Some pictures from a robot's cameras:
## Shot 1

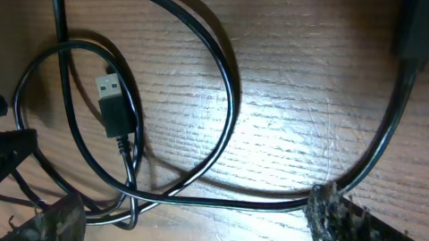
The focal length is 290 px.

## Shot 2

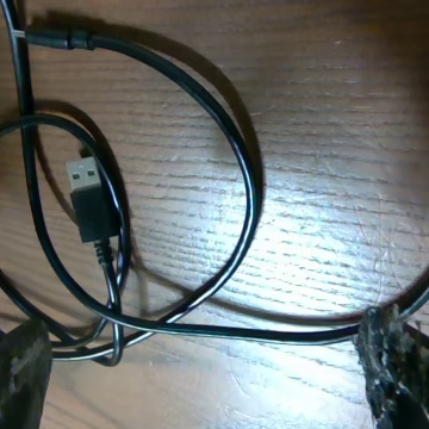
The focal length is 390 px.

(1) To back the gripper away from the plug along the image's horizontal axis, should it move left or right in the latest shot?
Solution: right
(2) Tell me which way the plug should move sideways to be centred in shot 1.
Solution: right
